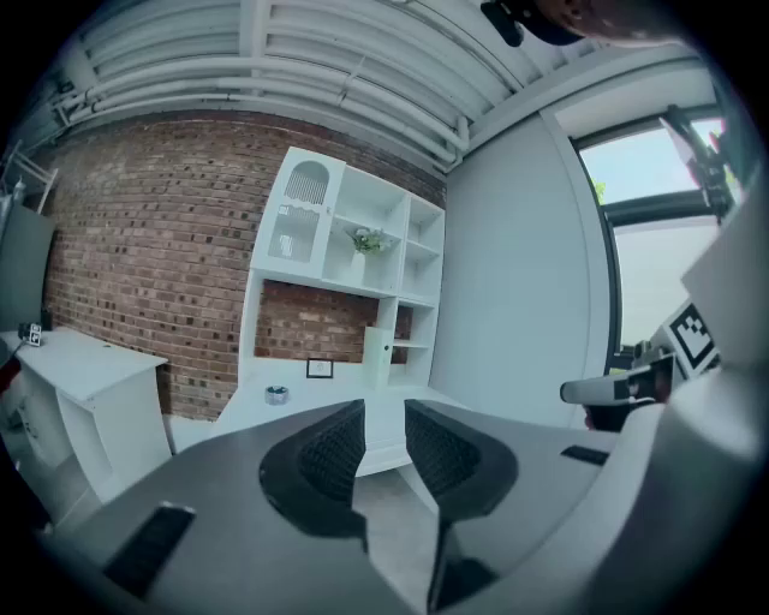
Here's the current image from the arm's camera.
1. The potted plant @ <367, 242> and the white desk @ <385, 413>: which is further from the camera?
The potted plant sits farther back.
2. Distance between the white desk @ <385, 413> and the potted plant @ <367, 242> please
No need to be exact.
It's about 803 mm.
